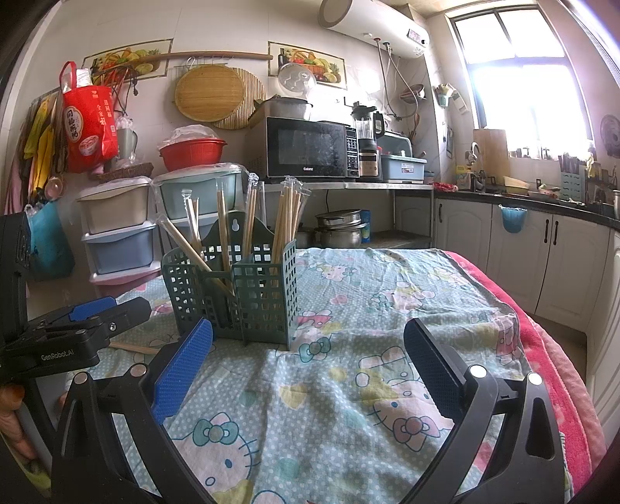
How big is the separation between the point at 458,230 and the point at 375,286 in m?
1.209

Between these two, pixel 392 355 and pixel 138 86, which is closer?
pixel 392 355

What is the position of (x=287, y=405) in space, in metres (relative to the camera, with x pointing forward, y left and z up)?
(0.183, 0.018, -0.135)

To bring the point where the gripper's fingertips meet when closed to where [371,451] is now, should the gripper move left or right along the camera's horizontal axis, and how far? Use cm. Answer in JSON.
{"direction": "right", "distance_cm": 4.6}

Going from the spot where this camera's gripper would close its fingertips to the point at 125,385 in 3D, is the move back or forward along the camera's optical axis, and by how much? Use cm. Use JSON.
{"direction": "back", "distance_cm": 7.5}

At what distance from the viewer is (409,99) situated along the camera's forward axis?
4.768 ft

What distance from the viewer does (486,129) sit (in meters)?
1.302

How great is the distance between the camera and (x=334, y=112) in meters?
1.329

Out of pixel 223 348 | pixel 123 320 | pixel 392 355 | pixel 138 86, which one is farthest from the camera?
pixel 138 86

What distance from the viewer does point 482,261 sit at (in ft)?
3.781

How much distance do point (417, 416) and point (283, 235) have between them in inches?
9.72

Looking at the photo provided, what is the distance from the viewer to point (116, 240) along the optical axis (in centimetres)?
65.6

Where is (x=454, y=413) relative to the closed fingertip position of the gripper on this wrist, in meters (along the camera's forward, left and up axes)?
(-0.074, -0.048, -0.017)

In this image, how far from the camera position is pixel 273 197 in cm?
127.6

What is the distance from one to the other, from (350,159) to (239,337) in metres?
0.987

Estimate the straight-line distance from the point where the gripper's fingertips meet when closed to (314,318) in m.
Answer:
0.214

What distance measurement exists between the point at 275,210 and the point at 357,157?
1.718ft

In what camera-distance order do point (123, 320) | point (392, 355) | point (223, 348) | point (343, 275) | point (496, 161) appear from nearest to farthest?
point (123, 320)
point (392, 355)
point (223, 348)
point (343, 275)
point (496, 161)

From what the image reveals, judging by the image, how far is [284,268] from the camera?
250 millimetres

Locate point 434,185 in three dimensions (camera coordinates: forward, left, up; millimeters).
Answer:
(1345, -822, 450)

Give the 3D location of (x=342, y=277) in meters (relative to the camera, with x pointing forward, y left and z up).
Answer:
(0.482, -0.070, -0.047)

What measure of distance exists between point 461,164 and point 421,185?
0.722 m

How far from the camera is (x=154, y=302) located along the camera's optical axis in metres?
0.392

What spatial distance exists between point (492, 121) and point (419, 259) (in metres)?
1.827

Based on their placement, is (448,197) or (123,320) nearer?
(123,320)

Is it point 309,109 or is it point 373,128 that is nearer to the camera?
point 309,109

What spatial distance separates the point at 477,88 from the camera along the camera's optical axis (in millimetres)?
1273
